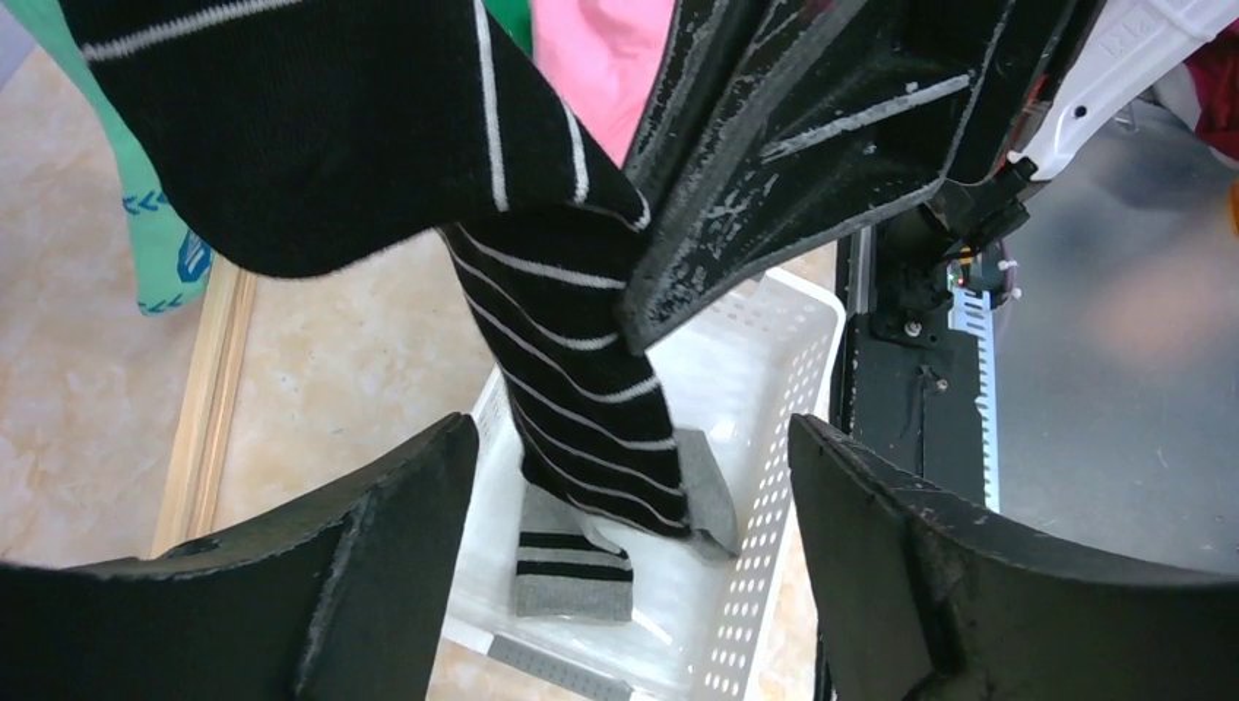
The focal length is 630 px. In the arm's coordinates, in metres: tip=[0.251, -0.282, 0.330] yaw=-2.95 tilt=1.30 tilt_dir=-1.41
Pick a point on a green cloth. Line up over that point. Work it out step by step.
Green cloth: at (170, 249)
Spot straight below the gripper: (629, 432)
Error right in the image ~ -0.249 m
Error up in the image ~ 0.161 m
Image right, in the arm's axes = (cos(yaw), sin(yaw)) = (cos(-2.95), sin(-2.95)) = (-0.982, -0.190)
Image up, in the arm's axes = (-sin(yaw), cos(yaw)) = (0.190, -0.982)
Move = error right * image right + error up * image up = -0.249 * (-0.982, -0.190) + 0.161 * (0.190, -0.982) = (0.275, -0.111) m
New position = tip + move = (0.251, -0.282) + (0.275, -0.111) = (0.526, -0.393) m
Distance to move = sqrt(0.275**2 + (-0.111)**2) = 0.297 m
Lined up to begin with (within 0.02 m)? 0.297 >= 0.02, so no
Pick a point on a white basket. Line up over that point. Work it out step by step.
White basket: at (745, 361)
Spot straight below the gripper: (629, 432)
Error right in the image ~ 0.131 m
Error up in the image ~ 0.162 m
Image right, in the arm's axes = (cos(yaw), sin(yaw)) = (cos(-2.95), sin(-2.95)) = (-0.982, -0.190)
Image up, in the arm's axes = (-sin(yaw), cos(yaw)) = (0.190, -0.982)
Move = error right * image right + error up * image up = 0.131 * (-0.982, -0.190) + 0.162 * (0.190, -0.982) = (-0.098, -0.184) m
New position = tip + move = (0.251, -0.282) + (-0.098, -0.184) = (0.153, -0.466) m
Distance to move = sqrt((-0.098)**2 + (-0.184)**2) = 0.208 m
Lined up to begin with (within 0.02 m)? 0.208 >= 0.02, so no
